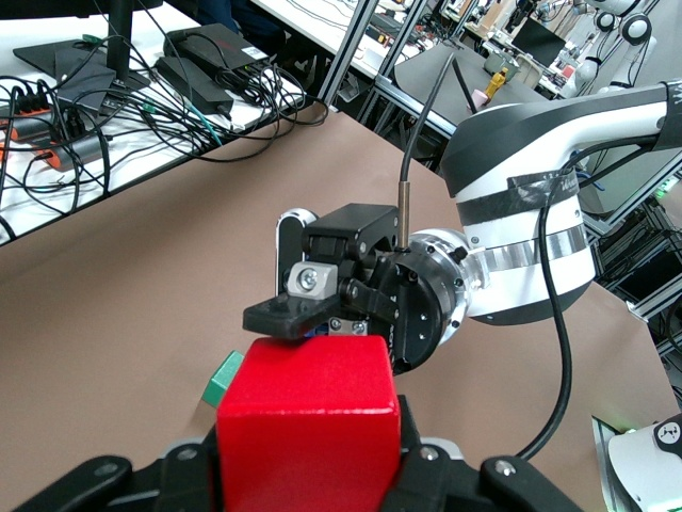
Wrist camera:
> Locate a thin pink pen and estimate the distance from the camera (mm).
No thin pink pen in view, so I can't say.
> Please compare point <155, 143> and point <324, 330> and say which is nearer to the camera.
Point <324, 330>, it seems.
> Is a side bench visible? True or false?
true
> What distance separates point <243, 201> from the camera?
It's 816 millimetres away.
